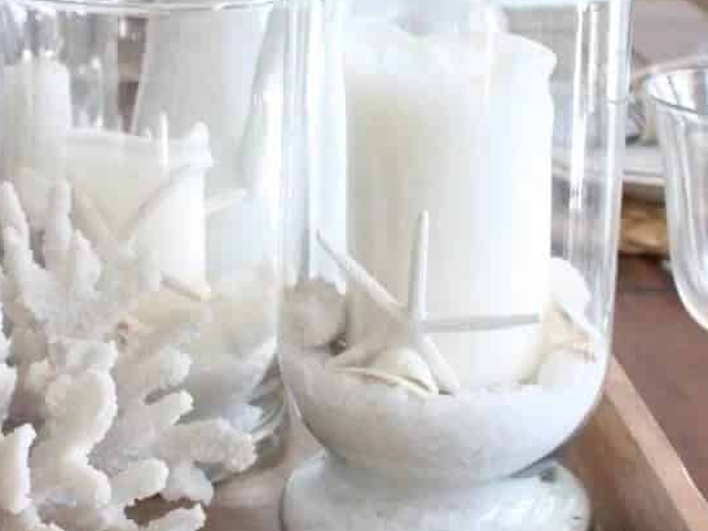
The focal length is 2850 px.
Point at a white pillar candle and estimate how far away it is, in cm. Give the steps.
Position in the image: (461, 183)
Edge pixels: (430, 35), (484, 385)
Size in pixels = √((484 − 430)² + (385 − 35)²) = 354 px
Actual size ≈ 12.1 cm
Depth = focal length × actual size / size in pixels = 2850 × 12.1 / 354 = 97.4 cm
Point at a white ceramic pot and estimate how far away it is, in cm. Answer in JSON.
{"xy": [234, 126], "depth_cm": 108.5}
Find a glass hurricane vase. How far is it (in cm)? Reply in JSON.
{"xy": [448, 214], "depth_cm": 96.9}
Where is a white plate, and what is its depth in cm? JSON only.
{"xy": [651, 169], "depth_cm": 151.4}
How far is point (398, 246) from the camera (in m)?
0.973
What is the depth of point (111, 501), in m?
0.962
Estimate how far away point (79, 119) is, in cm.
107.0
